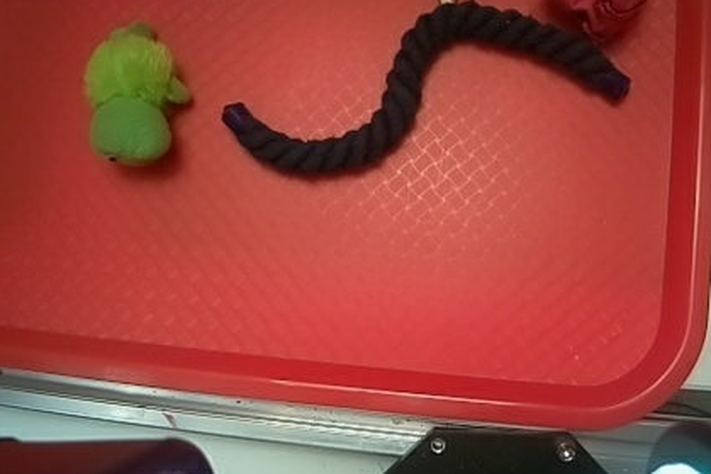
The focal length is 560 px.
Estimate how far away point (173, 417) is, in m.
0.282
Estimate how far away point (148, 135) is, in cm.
25.9
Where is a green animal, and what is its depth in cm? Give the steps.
Location: (131, 85)
Edge pixels: (88, 99), (188, 90)
Size in pixels = √((188 − 88)² + (99 − 90)²) = 100 px
Actual size ≈ 4.6 cm
Depth = focal length × actual size ÷ size in pixels = 560 × 4.6 ÷ 100 = 25.8 cm
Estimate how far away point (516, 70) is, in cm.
28.1
